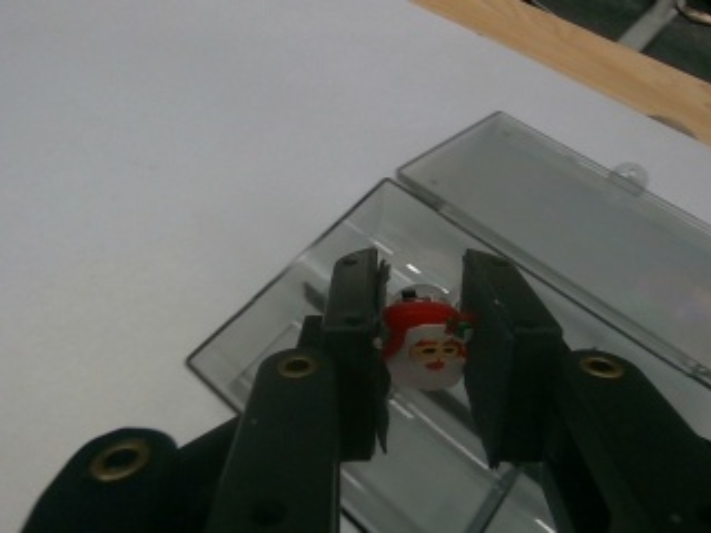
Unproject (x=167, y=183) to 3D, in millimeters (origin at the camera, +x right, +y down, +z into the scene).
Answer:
(-109, -49, 285)

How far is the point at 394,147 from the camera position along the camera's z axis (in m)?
0.301

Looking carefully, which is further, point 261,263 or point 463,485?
point 261,263

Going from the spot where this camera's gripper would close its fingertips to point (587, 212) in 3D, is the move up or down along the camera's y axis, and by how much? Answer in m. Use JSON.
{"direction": "up", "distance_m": 0.038}

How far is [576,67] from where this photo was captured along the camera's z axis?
373 millimetres

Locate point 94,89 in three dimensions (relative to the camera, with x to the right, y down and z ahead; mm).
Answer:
(-173, -117, 325)

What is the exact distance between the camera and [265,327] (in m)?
0.237

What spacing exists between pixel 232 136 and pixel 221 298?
11.4 cm

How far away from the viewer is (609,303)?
0.245m

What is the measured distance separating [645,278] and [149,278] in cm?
26.1

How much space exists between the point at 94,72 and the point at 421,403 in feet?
1.012

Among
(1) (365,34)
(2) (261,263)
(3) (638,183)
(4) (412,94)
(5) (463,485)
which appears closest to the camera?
(5) (463,485)

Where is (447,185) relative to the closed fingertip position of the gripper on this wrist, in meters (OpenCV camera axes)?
(0.042, -0.055, 0.173)

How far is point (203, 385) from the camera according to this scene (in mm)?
223

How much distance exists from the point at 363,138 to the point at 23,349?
0.702 feet

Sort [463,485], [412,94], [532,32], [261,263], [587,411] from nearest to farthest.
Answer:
[587,411] < [463,485] < [261,263] < [412,94] < [532,32]

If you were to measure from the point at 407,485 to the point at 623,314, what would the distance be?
139 mm

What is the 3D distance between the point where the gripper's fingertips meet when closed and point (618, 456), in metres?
0.064

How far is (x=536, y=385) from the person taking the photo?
0.238 feet

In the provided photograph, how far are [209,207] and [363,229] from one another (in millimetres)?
95

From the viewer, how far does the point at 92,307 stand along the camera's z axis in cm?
24.3

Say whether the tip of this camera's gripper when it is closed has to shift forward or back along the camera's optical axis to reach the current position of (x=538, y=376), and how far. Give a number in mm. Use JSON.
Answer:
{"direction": "back", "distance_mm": 40}

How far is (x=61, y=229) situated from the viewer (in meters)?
0.267

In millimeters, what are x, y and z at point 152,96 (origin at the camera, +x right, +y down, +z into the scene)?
(-134, -112, 323)

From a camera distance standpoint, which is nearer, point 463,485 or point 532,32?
point 463,485

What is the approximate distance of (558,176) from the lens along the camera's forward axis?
289mm

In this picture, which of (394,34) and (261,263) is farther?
(394,34)
